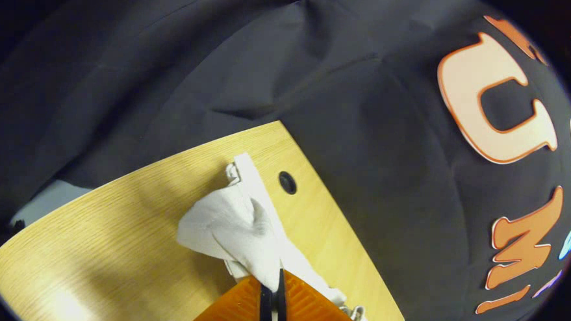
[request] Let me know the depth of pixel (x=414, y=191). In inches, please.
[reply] 17.7
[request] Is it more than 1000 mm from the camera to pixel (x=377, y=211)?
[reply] no
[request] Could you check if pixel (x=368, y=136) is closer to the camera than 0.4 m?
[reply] no
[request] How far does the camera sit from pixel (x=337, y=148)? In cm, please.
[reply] 55.0
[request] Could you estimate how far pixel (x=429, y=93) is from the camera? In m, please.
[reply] 0.367
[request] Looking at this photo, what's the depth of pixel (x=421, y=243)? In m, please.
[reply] 0.454
